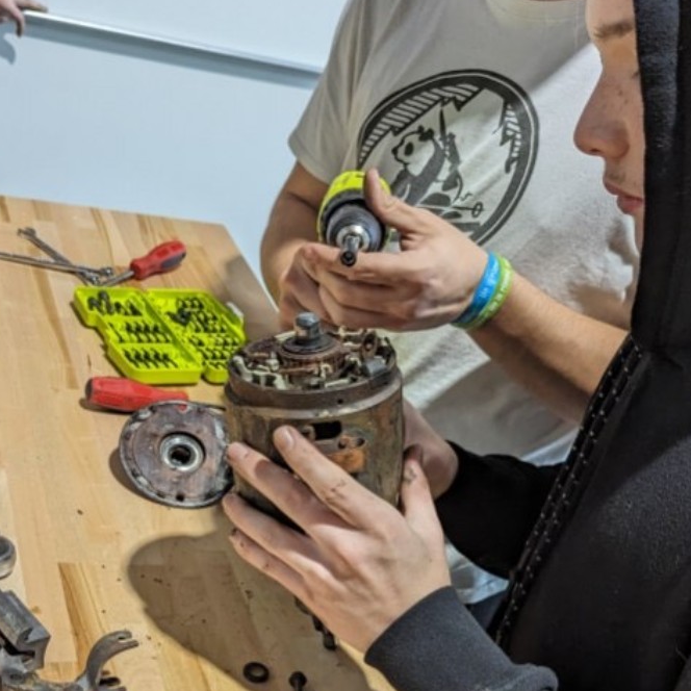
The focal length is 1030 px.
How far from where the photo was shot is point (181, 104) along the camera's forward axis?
8.10 feet

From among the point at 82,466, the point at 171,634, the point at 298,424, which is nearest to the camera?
the point at 298,424

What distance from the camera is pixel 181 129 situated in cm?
249

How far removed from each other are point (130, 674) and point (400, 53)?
0.88 m

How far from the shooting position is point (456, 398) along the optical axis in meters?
1.44

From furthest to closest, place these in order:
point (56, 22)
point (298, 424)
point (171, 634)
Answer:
point (56, 22) > point (171, 634) > point (298, 424)

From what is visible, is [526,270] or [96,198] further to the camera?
[96,198]

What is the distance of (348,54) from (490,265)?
0.51 m

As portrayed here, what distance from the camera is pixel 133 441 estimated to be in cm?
127

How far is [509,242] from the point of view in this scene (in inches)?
52.5

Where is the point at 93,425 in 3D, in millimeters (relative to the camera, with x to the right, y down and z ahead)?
(-338, 107, 1361)

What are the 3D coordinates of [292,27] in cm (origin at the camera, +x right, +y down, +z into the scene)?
(-12, -74, 247)

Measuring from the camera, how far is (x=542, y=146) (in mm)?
1295

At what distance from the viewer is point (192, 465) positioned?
1.27 meters

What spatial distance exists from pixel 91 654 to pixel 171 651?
93 mm

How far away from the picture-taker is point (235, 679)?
100cm

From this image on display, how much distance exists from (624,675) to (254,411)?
38cm

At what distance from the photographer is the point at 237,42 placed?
96.0 inches

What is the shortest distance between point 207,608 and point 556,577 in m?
0.38

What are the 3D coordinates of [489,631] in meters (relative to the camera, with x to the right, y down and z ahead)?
(0.16, 0.31, 1.10)

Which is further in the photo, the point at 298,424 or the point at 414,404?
the point at 414,404

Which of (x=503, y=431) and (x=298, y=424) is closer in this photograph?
(x=298, y=424)

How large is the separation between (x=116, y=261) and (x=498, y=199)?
80 centimetres
